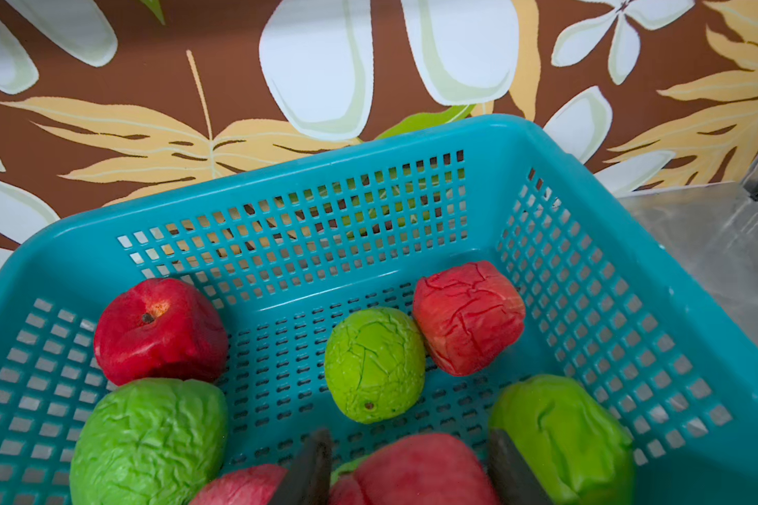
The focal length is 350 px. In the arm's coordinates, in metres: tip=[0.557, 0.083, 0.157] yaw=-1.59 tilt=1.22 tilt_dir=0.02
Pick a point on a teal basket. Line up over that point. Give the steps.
Teal basket: pixel (287, 178)
Spot straight below the gripper: (406, 450)
Gap right in the image: about -0.084 m
Gap up in the image: about 0.164 m
Image right, in the arm's axes = (cos(yaw), sin(yaw)) = (cos(-1.59), sin(-1.59)) = (-0.019, -1.000)
Image up, in the arm's axes = (-sin(yaw), cos(yaw)) = (1.000, -0.019)
Move = gap right * image right + gap up * image up = -0.084 * (-0.019, -1.000) + 0.164 * (1.000, -0.019) = (0.166, 0.081) m
New position = tip + move = (0.557, 0.083) + (0.166, 0.081) = (0.723, 0.164) m
Length of the move = sqrt(0.166^2 + 0.081^2) = 0.185 m
Already lined up (within 0.02 m)? 0.185 >= 0.02, so no
